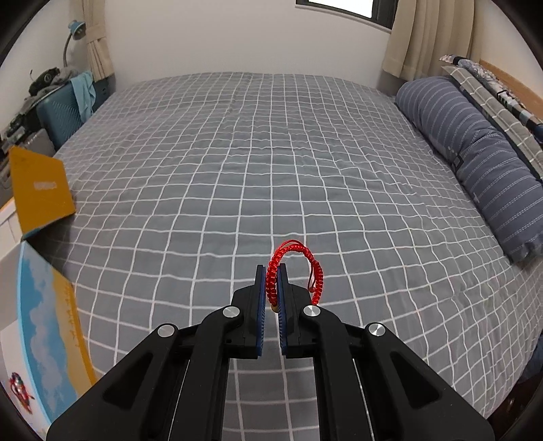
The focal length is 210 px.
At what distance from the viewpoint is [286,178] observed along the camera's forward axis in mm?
392

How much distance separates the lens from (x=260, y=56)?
757 millimetres

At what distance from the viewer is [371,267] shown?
0.267 metres

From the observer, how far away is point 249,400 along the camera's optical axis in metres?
0.155

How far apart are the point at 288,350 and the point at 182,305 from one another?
0.193 m

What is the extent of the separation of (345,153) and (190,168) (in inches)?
14.64

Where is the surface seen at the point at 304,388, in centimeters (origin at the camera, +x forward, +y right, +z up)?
(16.6, 3.7, -17.4)

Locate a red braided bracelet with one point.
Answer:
[299,268]

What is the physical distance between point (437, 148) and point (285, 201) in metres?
0.710

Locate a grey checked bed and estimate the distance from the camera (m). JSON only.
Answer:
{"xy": [238, 163], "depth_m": 0.418}

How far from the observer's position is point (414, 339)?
0.640ft

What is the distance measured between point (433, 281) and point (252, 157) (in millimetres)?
428

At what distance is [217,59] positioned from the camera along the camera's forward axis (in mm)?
752

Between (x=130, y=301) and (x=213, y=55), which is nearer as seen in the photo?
(x=130, y=301)

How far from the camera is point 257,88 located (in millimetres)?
722

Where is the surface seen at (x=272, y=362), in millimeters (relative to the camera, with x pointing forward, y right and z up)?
(185, 2, -147)

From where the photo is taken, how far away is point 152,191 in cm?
34.5

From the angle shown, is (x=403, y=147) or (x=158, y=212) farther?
(x=403, y=147)

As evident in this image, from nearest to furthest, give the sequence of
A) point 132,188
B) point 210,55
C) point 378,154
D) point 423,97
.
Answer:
1. point 132,188
2. point 378,154
3. point 423,97
4. point 210,55
